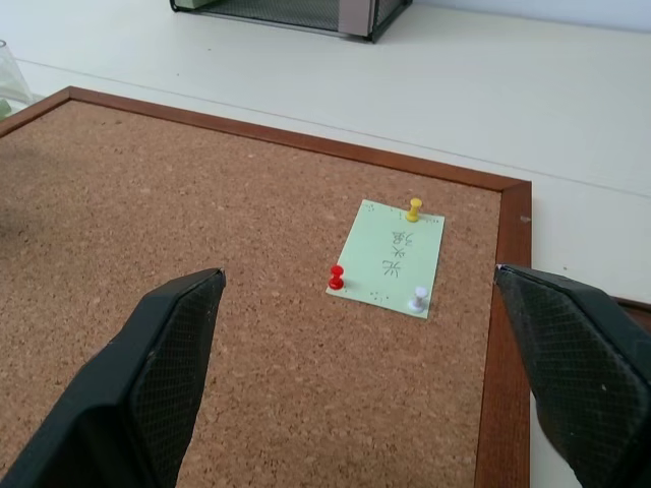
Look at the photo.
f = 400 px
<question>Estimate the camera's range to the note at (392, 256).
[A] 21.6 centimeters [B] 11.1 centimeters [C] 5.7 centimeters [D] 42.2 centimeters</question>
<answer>A</answer>
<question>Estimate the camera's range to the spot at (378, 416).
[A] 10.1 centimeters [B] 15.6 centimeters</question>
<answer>B</answer>
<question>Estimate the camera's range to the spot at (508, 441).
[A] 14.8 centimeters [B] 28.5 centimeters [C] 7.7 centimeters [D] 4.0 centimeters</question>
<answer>A</answer>
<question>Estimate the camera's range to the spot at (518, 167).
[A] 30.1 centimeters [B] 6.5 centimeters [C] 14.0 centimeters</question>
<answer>A</answer>
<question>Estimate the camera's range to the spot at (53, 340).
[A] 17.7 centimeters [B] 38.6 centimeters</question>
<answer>A</answer>
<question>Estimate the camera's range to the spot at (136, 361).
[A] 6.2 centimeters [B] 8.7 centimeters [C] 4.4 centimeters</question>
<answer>A</answer>
